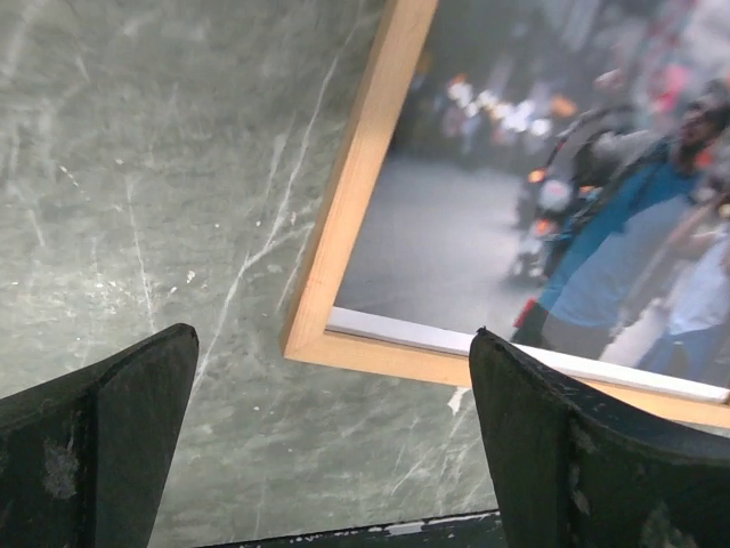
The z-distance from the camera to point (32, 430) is 7.1 centimetres.
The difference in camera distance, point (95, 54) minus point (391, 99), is -3.8 centimetres.
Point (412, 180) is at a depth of 29.8 centimetres.
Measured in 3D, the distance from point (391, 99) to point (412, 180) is 5.0 centimetres.
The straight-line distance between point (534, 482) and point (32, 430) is 8.8 centimetres.
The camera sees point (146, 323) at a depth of 28.3 centimetres.
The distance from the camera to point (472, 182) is 30.8 centimetres.
